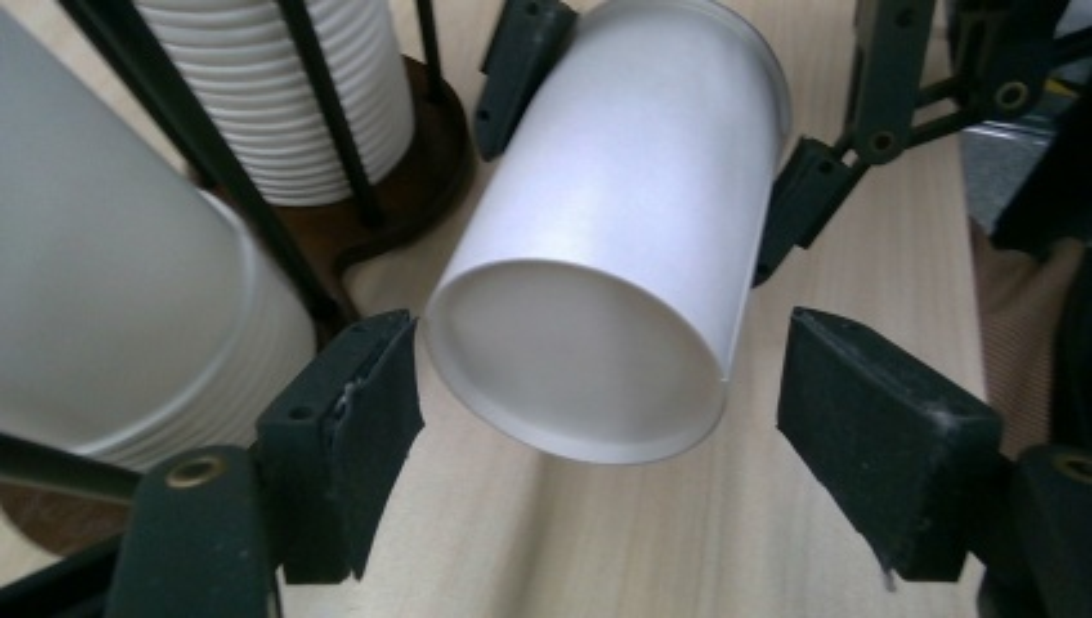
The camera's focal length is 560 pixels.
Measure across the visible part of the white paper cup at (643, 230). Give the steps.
Real span ≈ 5.1 cm
Edge pixels: (485, 194), (754, 256)
Span in pixels = √((754 - 485)² + (256 - 194)²) = 276 px
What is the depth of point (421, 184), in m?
0.208
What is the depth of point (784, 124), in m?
0.139
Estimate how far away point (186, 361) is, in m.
0.121
